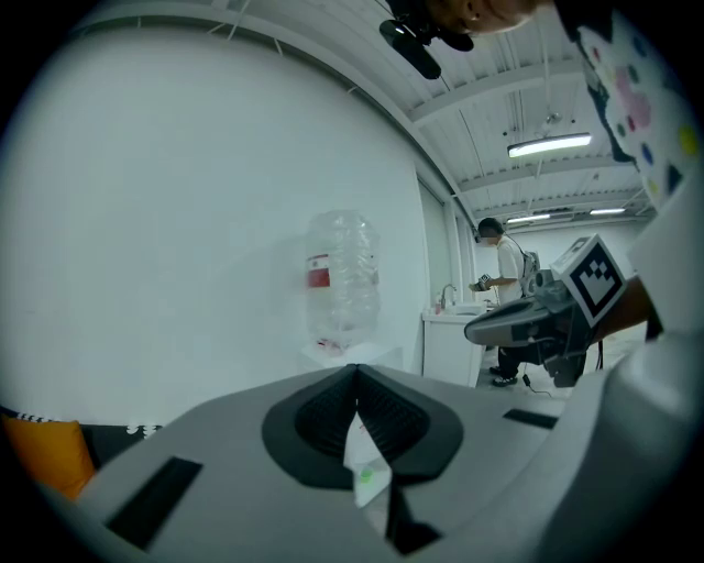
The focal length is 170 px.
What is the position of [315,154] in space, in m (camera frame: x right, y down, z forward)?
(-0.194, -0.651, 0.707)

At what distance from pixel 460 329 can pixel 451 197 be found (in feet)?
9.14

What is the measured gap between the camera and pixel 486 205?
3287mm

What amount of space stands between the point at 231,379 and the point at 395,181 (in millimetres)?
1610

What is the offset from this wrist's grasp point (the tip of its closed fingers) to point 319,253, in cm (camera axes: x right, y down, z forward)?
(-11.2, -14.4, 38.8)

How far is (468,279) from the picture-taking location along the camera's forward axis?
3.22 metres

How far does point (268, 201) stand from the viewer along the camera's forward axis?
0.56 meters

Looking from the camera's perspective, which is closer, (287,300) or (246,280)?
(246,280)

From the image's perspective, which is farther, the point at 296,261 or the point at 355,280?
the point at 296,261

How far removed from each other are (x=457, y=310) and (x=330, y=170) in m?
1.59

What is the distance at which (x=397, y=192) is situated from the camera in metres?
1.25

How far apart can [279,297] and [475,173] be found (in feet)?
11.81

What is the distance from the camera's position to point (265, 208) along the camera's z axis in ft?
1.80

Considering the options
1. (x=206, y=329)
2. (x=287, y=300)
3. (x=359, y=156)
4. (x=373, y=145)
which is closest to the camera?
(x=206, y=329)

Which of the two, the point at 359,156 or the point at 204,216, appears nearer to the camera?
the point at 204,216

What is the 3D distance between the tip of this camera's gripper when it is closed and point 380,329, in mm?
902

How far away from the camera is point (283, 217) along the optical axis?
0.60 metres

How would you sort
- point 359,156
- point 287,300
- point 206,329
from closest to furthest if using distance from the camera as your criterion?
point 206,329 < point 287,300 < point 359,156

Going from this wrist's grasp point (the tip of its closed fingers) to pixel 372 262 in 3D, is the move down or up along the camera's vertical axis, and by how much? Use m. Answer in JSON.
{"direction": "up", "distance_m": 0.123}

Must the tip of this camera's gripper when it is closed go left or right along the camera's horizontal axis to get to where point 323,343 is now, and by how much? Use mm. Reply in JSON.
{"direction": "left", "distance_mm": 104}

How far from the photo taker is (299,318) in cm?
62.6

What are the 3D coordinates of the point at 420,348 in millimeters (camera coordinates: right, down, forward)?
(598, 581, 1364)

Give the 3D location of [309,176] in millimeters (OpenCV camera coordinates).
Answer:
(-204, -497, 684)

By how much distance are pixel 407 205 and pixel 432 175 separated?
134.0cm

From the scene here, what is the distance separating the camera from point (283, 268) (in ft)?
1.94

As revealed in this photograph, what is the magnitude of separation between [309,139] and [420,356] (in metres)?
1.77

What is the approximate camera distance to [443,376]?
1.23 m
